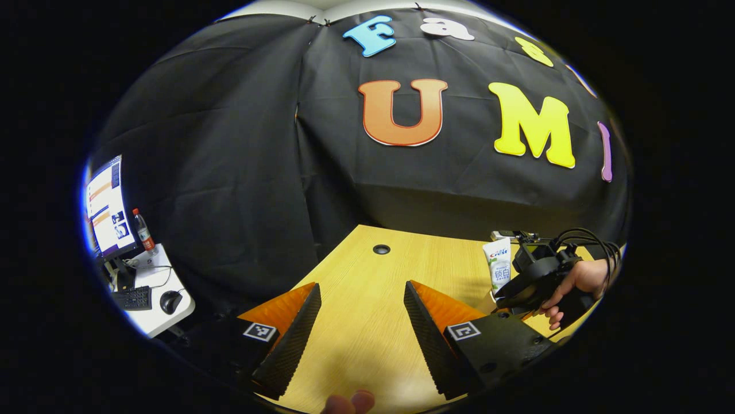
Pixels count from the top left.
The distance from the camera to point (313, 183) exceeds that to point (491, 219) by 0.14 m.
